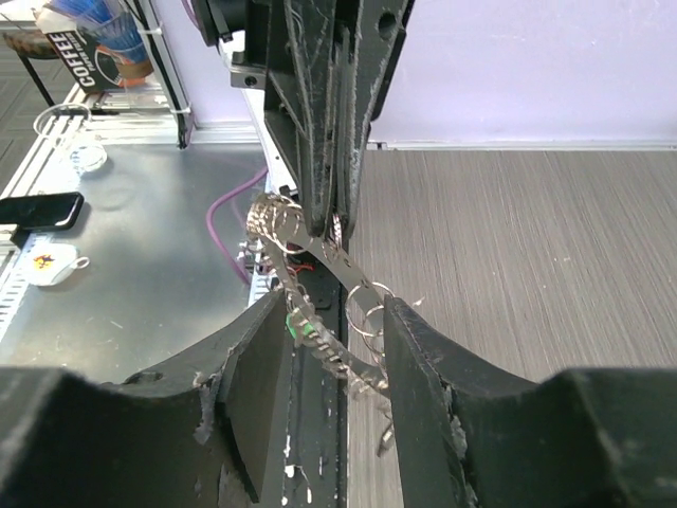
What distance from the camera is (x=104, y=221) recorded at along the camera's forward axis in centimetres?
67.5

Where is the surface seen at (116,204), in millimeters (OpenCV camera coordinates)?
(-378, -83, 696)

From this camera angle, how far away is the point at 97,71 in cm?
84.3

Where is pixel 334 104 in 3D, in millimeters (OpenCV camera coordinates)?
(-2, -56, 154)

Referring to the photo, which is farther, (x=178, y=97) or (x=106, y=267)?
(x=178, y=97)

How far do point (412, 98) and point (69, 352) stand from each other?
0.688 meters

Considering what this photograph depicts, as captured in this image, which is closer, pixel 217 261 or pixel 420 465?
pixel 420 465

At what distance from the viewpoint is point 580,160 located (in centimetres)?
74.3

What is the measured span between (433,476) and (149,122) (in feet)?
2.944

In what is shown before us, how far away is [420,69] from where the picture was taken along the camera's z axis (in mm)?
720

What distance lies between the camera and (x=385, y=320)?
0.136m

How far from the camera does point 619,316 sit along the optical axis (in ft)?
1.858

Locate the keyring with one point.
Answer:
(317, 253)

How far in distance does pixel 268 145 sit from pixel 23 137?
2.214 m

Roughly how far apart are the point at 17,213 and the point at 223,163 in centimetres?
34.1

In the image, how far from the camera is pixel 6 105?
2220 mm

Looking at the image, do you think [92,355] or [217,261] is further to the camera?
[217,261]

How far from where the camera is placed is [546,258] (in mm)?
623
